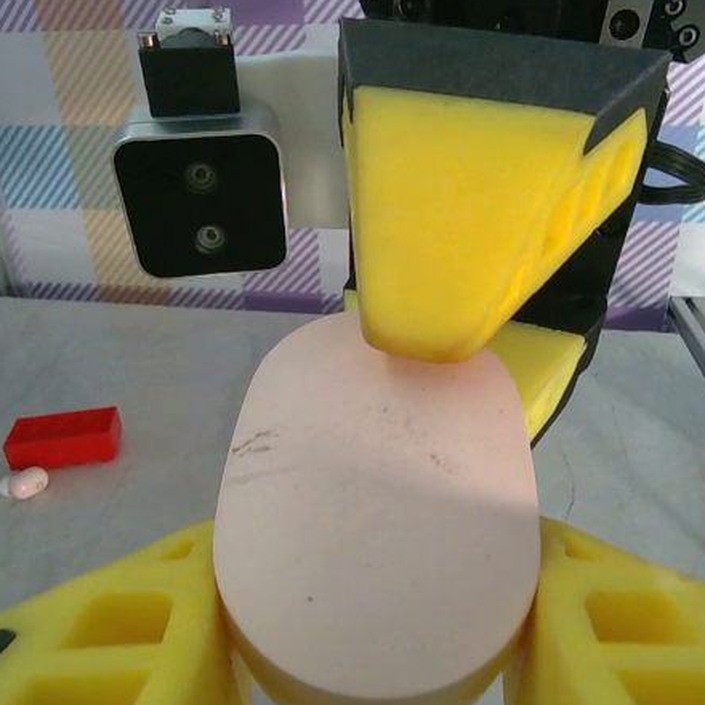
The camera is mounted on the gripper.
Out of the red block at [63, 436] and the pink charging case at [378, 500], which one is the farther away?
the red block
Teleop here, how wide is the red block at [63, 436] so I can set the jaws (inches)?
1.4in
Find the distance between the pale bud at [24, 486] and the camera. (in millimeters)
370mm
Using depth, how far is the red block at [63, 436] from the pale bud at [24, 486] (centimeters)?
3.7cm
